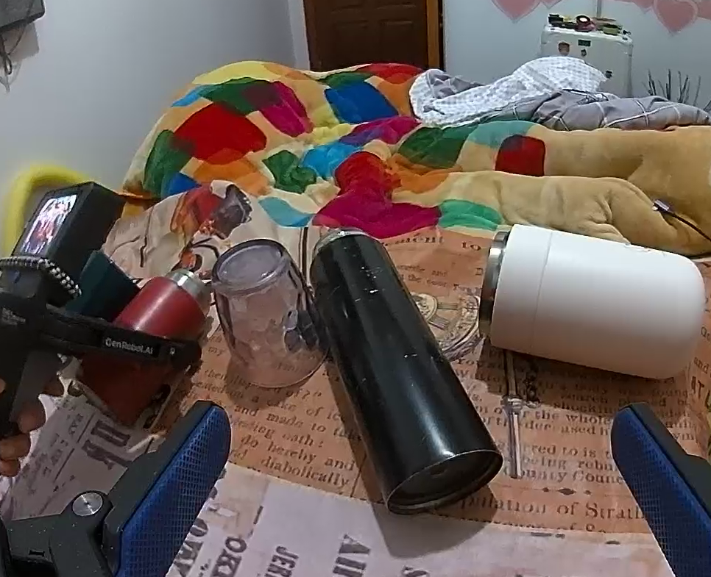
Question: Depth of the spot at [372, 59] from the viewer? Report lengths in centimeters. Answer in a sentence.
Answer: From where the picture was taken, the spot at [372, 59] is about 258.8 centimeters away.

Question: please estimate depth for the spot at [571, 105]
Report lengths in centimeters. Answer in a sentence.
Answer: The depth of the spot at [571, 105] is 67.1 centimeters.

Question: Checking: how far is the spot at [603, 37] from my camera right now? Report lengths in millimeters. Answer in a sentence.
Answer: The camera sees the spot at [603, 37] at a depth of 1313 millimeters.

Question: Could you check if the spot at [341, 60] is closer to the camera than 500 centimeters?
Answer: yes

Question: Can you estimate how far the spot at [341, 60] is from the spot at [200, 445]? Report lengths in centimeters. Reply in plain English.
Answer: Straight-line distance, the spot at [200, 445] to the spot at [341, 60]: 295.5 centimeters.

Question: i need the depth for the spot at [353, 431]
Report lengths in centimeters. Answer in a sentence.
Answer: From the viewpoint of this photo, the spot at [353, 431] is 27.7 centimeters away.

